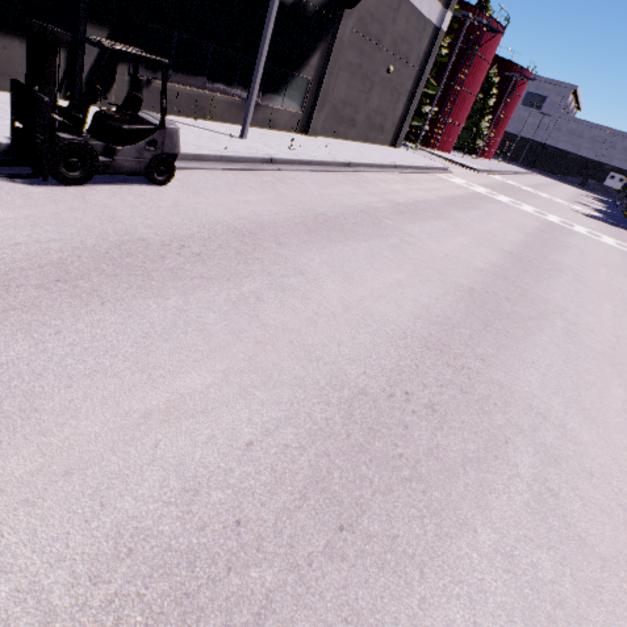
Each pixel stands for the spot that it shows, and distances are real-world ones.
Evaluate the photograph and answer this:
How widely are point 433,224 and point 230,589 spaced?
11638 mm

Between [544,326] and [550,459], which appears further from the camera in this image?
[544,326]

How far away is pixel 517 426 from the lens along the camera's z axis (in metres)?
4.89

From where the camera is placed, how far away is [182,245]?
6135mm

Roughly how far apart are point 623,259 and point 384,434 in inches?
745

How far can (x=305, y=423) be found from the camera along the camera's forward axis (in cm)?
387

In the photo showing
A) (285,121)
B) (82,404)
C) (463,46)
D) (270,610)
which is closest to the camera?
(270,610)

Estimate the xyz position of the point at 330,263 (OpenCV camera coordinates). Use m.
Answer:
(0.30, -0.90, 7.33)

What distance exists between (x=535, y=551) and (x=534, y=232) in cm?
1622

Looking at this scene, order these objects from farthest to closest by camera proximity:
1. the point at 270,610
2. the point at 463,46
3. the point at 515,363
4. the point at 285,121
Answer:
the point at 463,46
the point at 285,121
the point at 515,363
the point at 270,610

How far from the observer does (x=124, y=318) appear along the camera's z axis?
14.1ft

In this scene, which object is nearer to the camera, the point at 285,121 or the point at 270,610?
the point at 270,610

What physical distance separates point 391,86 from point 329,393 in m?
24.7

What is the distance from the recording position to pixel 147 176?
7.74m

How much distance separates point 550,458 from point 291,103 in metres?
17.6

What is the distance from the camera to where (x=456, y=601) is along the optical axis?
9.67ft

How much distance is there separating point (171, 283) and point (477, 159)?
55.4 meters

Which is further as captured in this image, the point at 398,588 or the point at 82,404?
the point at 82,404

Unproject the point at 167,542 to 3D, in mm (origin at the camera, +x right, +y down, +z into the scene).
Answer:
(-888, 1378, 2659)

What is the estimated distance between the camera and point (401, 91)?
83.3 feet

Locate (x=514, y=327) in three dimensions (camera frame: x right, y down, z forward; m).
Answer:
(3.49, 0.23, 7.41)

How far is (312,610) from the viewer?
2613 mm

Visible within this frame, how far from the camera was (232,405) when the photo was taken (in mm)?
3768
